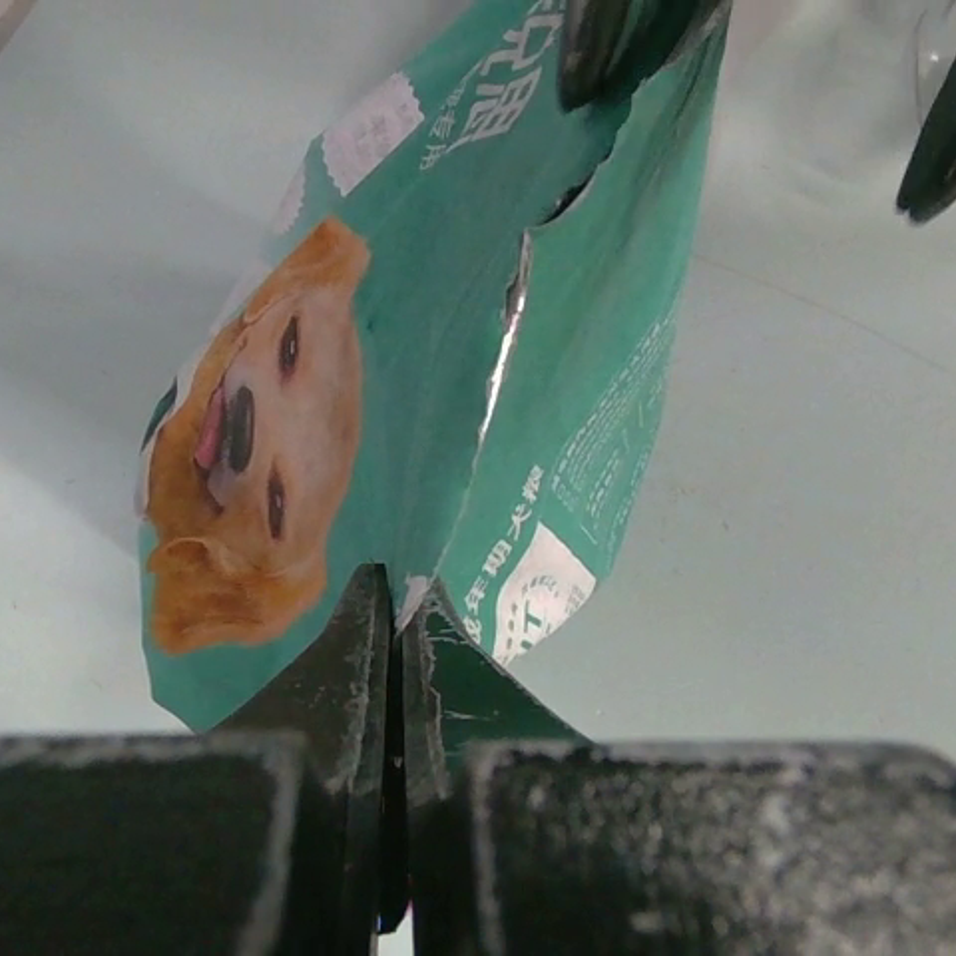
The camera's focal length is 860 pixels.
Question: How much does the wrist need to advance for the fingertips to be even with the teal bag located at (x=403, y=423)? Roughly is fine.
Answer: 0.02 metres

